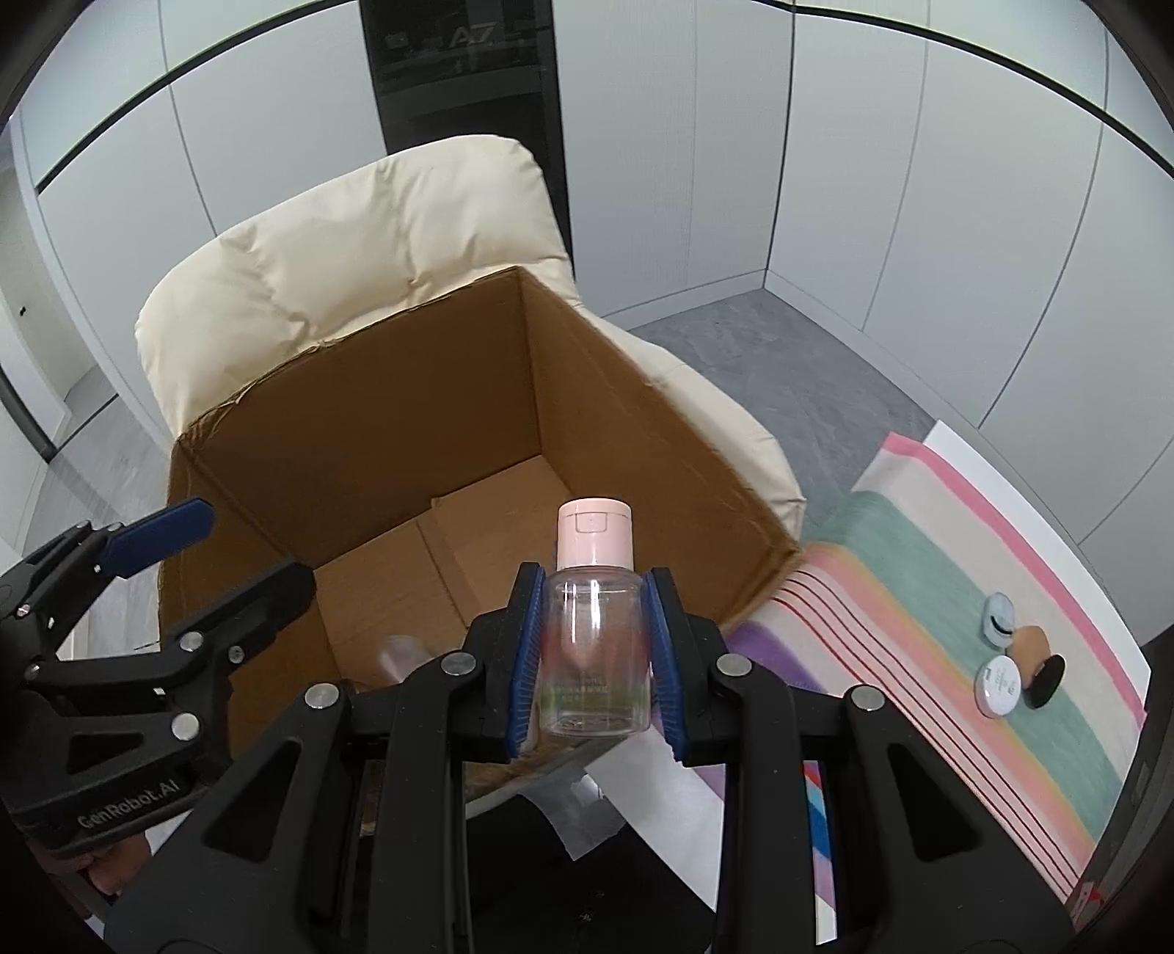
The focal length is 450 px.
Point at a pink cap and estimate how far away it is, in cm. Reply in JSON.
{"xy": [593, 533], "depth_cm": 11.4}
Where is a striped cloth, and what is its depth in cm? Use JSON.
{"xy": [916, 572], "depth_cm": 32.4}
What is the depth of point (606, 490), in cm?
36.2
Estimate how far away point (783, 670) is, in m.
0.289
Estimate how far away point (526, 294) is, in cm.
32.0
